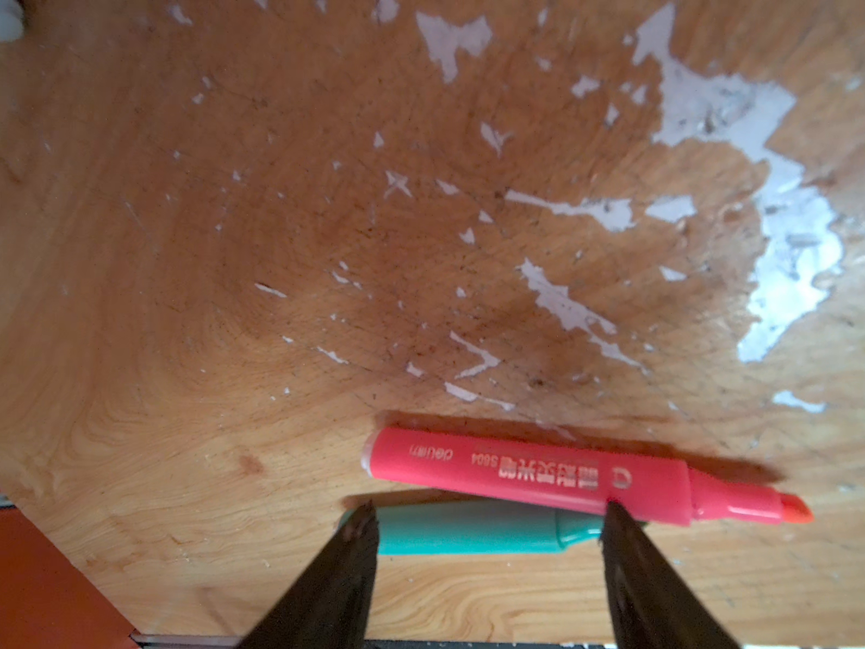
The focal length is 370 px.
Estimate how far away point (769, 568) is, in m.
0.105
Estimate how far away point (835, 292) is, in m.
0.075
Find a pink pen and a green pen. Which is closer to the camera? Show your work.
Pink pen: pixel (558, 477), depth ≈ 10.4 cm
Green pen: pixel (485, 526), depth ≈ 12.4 cm
Compare the depths: 10.4 < 12.4
Closer to the camera: pink pen
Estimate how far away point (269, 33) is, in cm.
9.1
